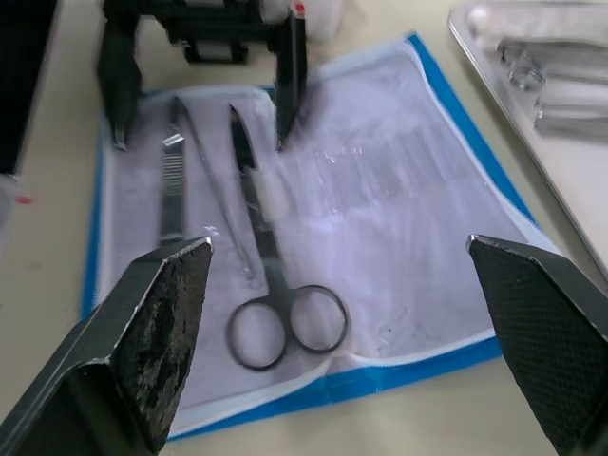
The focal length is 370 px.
How far is point column 135, row 68 to point column 409, row 139? Report lengths in inches. Round it.
5 in
How far from point column 498, row 308 is point column 119, row 199?
[A] 12 in
[B] 6 in
[C] 26 in
[D] 3 in
[B]
What's the distance from my viewpoint to point column 498, row 308?
[A] 3 in
[B] 13 in
[C] 7 in
[A]
I need to know which is nearer the camera, point column 135, row 68 or point column 91, row 262.
[A] point column 135, row 68
[B] point column 91, row 262
[B]
